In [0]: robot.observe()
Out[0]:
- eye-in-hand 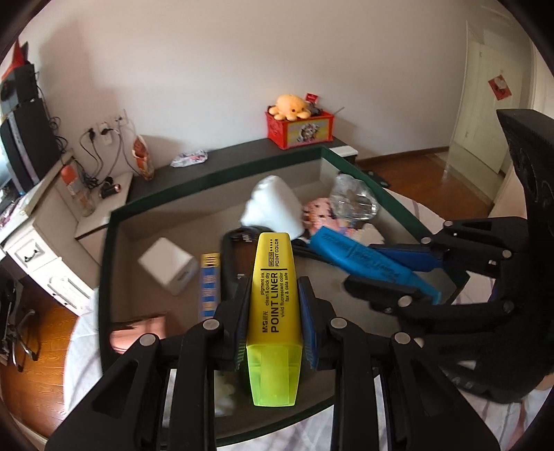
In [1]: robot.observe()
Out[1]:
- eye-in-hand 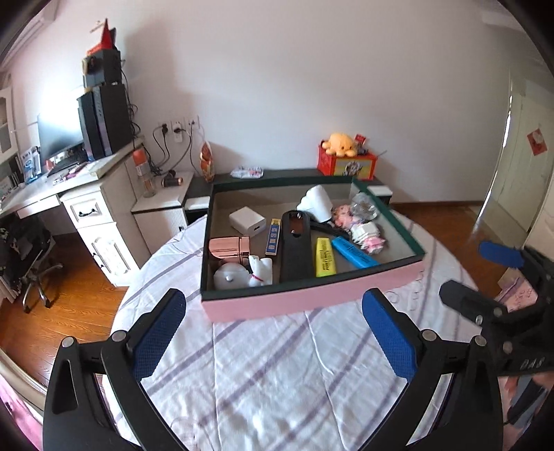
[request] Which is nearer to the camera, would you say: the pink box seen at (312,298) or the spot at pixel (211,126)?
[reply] The pink box seen at (312,298).
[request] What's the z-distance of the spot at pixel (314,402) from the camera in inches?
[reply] 5.9 inches.
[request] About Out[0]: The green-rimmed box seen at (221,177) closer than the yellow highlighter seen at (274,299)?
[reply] No.
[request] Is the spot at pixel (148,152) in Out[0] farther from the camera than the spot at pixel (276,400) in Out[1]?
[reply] Yes.
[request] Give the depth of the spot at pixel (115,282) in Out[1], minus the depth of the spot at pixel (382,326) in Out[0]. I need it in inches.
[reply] 34.0 inches.
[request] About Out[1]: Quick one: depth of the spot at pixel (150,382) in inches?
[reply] 6.0 inches.
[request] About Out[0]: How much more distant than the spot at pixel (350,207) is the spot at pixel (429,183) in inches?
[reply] 53.8 inches.
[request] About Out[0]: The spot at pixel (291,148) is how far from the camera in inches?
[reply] 41.0 inches.
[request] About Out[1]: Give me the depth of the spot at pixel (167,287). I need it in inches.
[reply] 10.1 inches.
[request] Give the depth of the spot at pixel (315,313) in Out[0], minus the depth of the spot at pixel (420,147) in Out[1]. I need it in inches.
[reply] -49.9 inches.
